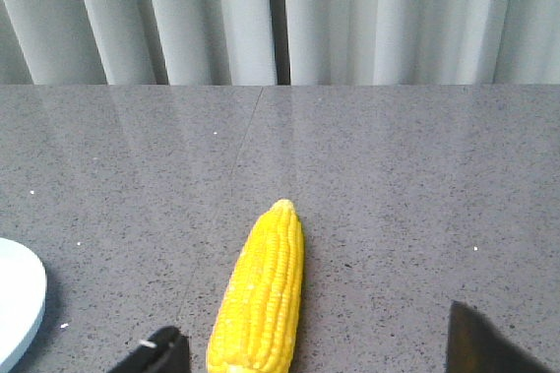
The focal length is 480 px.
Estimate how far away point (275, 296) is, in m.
0.304
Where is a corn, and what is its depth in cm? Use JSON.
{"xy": [252, 340], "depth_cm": 27.7}
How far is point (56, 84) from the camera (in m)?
0.700
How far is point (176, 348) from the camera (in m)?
0.104
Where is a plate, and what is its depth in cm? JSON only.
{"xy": [23, 275], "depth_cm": 37.1}
